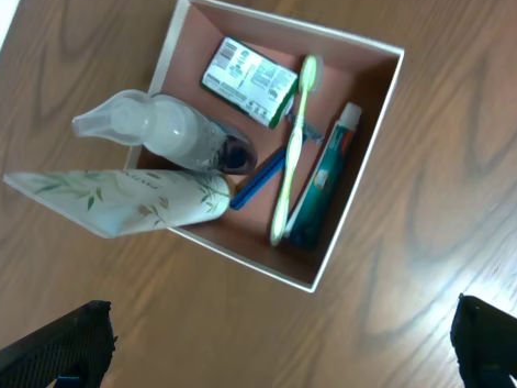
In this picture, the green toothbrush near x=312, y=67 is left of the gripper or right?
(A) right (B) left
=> A
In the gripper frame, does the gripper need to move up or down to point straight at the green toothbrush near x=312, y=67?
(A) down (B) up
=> B
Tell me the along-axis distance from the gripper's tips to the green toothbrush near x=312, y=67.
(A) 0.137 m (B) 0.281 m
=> B
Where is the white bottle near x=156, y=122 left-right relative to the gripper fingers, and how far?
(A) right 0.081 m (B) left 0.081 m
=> B
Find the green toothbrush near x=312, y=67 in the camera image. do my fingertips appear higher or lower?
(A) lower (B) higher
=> A
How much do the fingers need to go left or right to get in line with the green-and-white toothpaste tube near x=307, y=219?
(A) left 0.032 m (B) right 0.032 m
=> B
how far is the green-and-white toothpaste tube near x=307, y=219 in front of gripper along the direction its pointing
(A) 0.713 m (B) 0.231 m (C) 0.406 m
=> B
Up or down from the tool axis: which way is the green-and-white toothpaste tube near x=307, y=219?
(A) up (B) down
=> B
